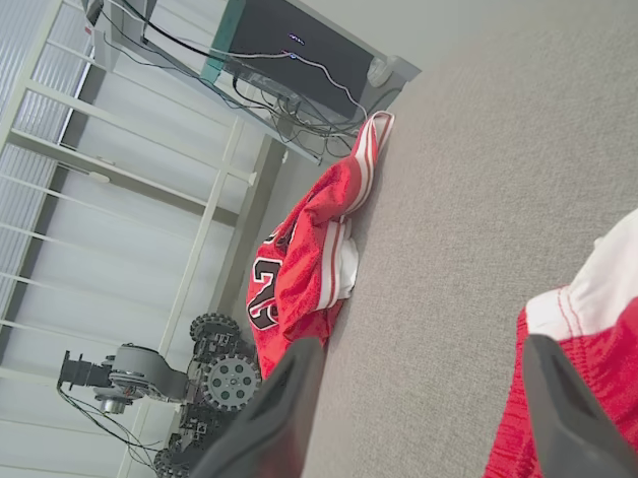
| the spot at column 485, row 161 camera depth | 0.32 m |
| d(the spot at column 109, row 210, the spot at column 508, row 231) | 2.39 m |
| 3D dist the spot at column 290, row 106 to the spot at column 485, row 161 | 1.53 m |
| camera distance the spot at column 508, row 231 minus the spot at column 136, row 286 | -2.13 m |
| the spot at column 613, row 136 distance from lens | 0.22 m |
